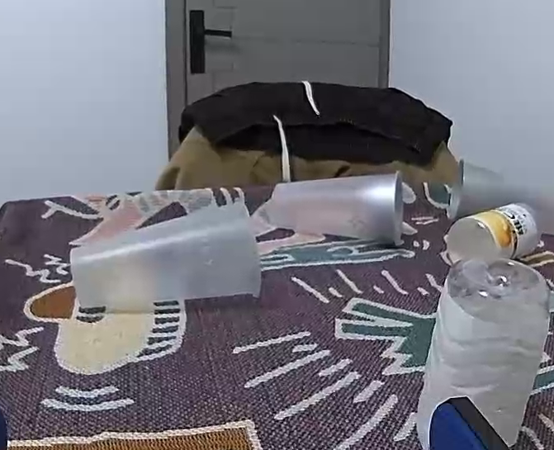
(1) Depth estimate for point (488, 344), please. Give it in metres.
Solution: Somewhere near 0.231 metres.
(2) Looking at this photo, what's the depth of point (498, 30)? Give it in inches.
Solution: Estimated at 52.3 inches.
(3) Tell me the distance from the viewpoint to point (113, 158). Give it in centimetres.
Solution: About 179.9 centimetres.
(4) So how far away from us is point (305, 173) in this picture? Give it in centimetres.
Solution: 90.0 centimetres.
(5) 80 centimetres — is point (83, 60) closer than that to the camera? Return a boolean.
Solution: False
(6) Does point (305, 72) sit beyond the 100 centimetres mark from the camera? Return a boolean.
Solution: True
